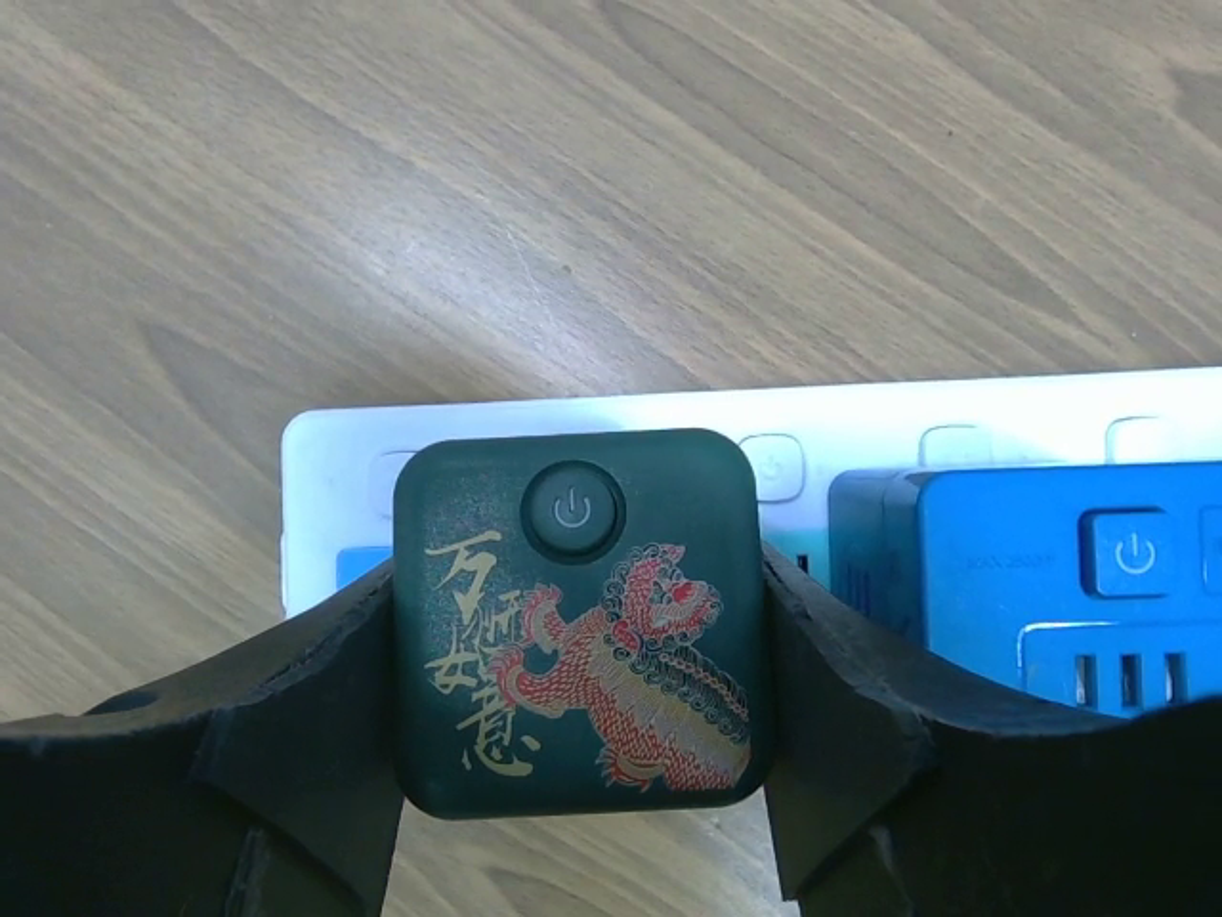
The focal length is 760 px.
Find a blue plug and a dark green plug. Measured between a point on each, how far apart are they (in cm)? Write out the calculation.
Blue plug: pixel (1032, 593), depth ≈ 11.6 cm
Dark green plug: pixel (583, 621), depth ≈ 10.3 cm
Offset across the image ≈ 6.9 cm
Depth offset = 11.6 - 10.3 = 1.3 cm
Distance = √(offset across the image² + depth offset²) = √(6.9² + 1.3²) = 7.0 cm
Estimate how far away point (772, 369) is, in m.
0.19
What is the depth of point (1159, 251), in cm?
18.1
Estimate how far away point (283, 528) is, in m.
0.17
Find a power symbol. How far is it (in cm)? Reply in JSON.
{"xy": [569, 509], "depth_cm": 10.5}
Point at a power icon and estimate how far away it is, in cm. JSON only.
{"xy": [1135, 554], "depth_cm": 11.7}
